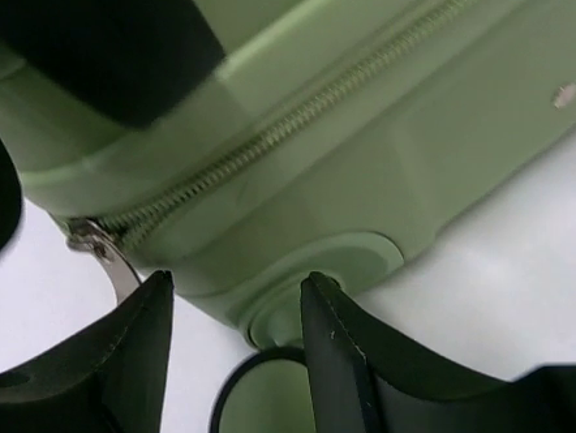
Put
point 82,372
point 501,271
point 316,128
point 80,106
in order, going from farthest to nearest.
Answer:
point 501,271 → point 316,128 → point 80,106 → point 82,372

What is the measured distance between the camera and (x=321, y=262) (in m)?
0.179

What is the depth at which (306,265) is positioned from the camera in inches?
6.94

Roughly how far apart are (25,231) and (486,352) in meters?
0.324

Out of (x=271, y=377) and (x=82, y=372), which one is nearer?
(x=82, y=372)

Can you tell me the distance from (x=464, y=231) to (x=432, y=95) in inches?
3.58

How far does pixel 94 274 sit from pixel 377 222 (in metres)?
0.204

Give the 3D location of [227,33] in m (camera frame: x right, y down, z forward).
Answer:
(-0.012, -0.037, 0.102)

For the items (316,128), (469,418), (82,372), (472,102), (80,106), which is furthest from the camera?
(472,102)

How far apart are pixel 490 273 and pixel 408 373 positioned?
14.1 cm

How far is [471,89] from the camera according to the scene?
155 mm

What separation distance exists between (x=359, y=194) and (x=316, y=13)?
2.58 inches

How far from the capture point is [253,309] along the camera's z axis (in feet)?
0.601

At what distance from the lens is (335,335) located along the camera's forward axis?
0.101 meters

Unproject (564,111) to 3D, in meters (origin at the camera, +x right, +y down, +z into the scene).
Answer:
(0.100, -0.038, 0.193)

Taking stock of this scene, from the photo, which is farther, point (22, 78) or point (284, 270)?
point (284, 270)

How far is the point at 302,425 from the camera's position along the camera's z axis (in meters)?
0.160

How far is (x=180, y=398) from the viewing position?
9.32 inches

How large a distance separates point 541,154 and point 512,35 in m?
0.092

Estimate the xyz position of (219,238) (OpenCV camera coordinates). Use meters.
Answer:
(-0.019, 0.006, 0.142)

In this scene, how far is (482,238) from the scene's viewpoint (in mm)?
216

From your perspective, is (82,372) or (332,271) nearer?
(82,372)

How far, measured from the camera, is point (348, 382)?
88 millimetres
